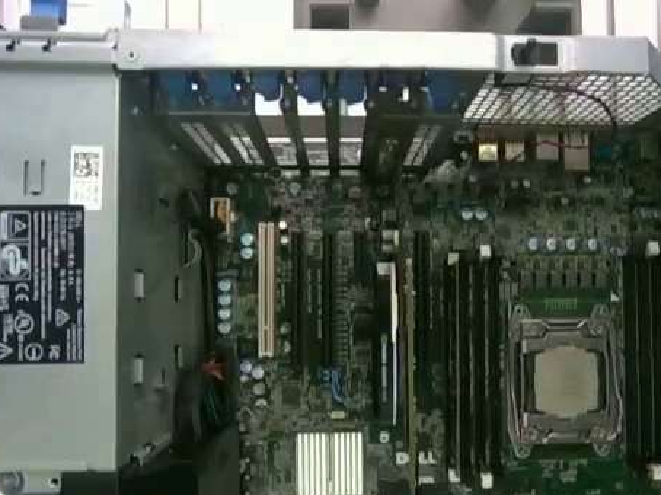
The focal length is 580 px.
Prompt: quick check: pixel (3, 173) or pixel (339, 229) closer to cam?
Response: Pixel (3, 173)

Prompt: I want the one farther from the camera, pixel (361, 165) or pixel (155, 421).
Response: Pixel (361, 165)

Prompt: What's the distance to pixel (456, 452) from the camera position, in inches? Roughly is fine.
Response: 14 inches

